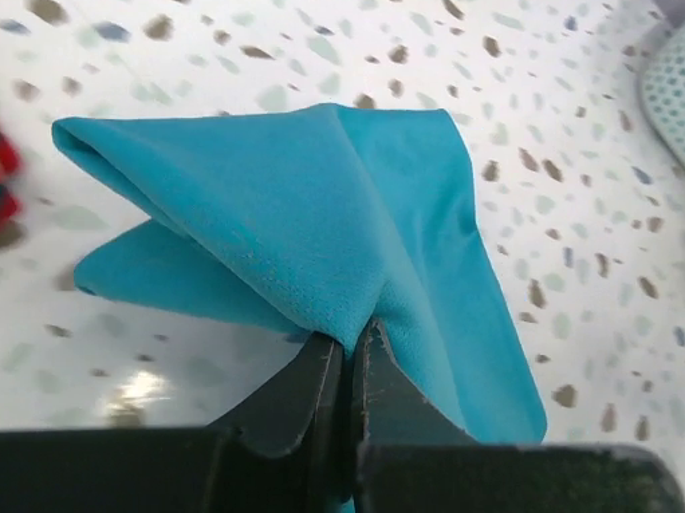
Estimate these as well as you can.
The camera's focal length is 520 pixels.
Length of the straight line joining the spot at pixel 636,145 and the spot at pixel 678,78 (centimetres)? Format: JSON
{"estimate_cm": 6.3}

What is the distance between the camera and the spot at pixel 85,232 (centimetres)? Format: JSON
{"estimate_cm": 26.4}

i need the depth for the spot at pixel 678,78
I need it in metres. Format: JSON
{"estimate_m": 0.409}

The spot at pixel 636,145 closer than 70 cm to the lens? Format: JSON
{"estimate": true}

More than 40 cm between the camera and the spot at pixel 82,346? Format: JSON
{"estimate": false}

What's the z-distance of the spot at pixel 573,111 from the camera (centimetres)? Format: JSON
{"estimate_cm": 42.0}

